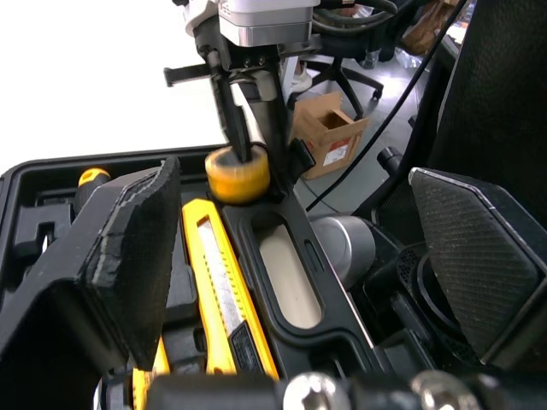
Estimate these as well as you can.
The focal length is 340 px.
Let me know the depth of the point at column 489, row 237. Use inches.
The range from the camera to the point at column 489, row 237 is 2.7 inches.
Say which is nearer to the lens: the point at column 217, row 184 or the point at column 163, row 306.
Out of the point at column 217, row 184 and the point at column 163, row 306, closest to the camera is the point at column 163, row 306.
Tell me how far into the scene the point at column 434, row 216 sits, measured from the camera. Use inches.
The point at column 434, row 216 has a depth from the camera of 3.5 inches.
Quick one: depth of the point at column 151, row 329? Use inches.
The point at column 151, row 329 appears at a camera distance of 2.8 inches.
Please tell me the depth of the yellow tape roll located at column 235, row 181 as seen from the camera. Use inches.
The depth of the yellow tape roll located at column 235, row 181 is 9.9 inches.
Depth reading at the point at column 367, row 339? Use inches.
The distance from the camera to the point at column 367, row 339 is 7.9 inches.
